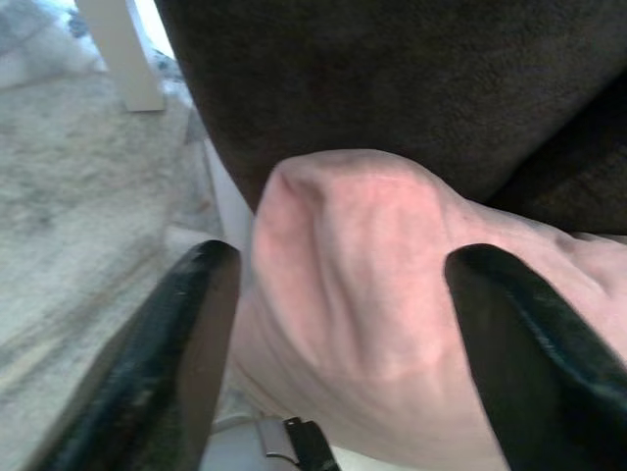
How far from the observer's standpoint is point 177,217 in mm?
503

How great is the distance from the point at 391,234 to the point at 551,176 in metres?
0.128

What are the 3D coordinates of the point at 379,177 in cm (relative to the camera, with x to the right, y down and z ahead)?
(2.7, -2.5, 16.9)

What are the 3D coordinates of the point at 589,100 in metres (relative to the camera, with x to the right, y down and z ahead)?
(0.137, -0.067, 0.196)

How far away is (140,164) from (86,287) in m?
0.170

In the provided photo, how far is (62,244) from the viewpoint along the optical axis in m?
0.471

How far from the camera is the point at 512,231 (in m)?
0.197

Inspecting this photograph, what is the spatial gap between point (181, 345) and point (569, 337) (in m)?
0.059

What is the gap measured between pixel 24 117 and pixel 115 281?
0.865ft

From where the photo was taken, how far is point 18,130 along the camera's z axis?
514 mm

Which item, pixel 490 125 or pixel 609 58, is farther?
pixel 490 125

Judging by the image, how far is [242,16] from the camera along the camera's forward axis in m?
0.155

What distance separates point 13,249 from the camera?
18.20 inches

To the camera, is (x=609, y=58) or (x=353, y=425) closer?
(x=609, y=58)

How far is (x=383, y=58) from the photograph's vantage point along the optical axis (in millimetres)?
169

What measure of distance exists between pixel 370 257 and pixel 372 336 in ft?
0.129

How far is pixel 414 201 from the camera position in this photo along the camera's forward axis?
0.564 ft

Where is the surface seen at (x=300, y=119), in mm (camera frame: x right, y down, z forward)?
(-9, -62, 211)

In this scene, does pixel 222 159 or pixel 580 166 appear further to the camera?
pixel 222 159

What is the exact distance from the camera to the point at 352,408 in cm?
21.6

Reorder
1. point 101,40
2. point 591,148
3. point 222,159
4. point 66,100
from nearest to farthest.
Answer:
1. point 591,148
2. point 222,159
3. point 101,40
4. point 66,100

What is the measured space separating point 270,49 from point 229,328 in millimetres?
127

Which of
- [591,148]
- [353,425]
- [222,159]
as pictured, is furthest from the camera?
[222,159]
